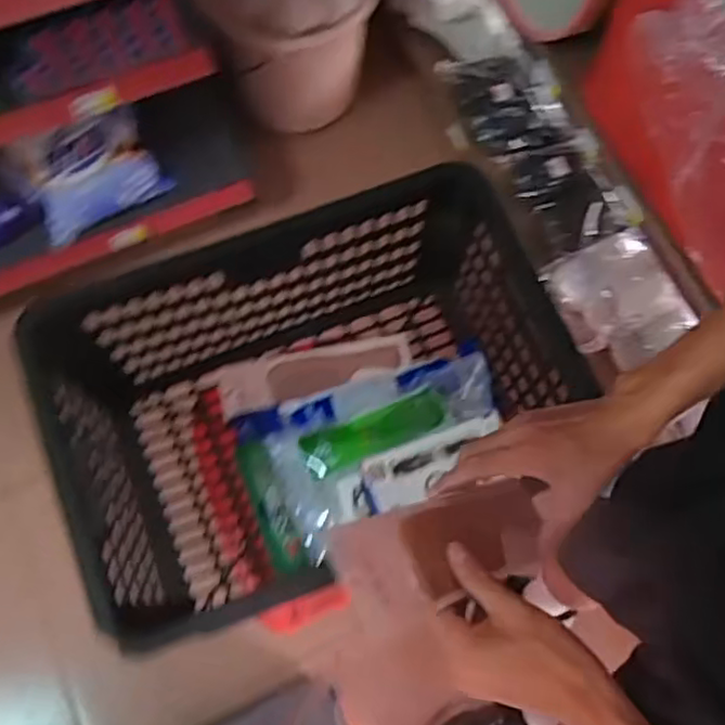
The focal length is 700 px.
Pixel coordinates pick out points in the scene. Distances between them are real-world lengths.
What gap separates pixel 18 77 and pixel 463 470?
930 millimetres

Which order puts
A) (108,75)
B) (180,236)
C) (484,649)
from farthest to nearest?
(180,236) → (108,75) → (484,649)

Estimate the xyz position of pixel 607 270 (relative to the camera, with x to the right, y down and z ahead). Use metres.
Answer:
(0.421, -0.158, 1.198)

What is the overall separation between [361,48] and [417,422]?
94.1 centimetres

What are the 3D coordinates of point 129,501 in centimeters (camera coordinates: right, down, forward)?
(-25.3, 15.1, 75.9)

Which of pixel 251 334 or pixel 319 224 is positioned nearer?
pixel 319 224

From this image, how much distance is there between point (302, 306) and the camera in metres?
0.883

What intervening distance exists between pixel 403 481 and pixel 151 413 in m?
0.366

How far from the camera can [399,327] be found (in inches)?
37.01

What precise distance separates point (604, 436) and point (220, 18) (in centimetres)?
110.2

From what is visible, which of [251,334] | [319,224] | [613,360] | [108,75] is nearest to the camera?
[319,224]

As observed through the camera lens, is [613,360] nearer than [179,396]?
No

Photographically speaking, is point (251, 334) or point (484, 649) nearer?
point (484, 649)

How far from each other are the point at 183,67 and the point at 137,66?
73 mm

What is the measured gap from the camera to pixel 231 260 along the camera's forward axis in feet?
2.345

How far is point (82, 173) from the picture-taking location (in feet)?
4.263

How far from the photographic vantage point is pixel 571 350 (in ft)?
2.303

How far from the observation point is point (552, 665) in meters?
0.396

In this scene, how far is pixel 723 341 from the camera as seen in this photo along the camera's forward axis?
45.0 centimetres

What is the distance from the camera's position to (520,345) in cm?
76.7

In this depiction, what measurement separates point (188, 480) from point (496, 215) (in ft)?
1.599

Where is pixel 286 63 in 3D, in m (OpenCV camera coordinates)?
(-0.146, -0.578, 1.377)

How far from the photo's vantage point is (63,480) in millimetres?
636
